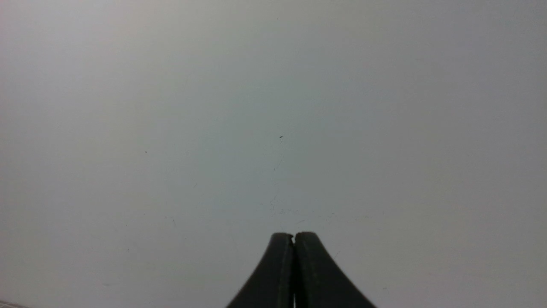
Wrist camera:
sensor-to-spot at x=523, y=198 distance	404 millimetres
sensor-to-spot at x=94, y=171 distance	492 millimetres
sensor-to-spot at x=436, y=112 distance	409 millimetres
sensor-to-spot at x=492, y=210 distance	411 millimetres
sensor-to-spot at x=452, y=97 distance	405 millimetres
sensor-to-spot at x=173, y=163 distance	472 millimetres
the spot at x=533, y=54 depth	387 millimetres
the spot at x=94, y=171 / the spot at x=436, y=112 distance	413 millimetres
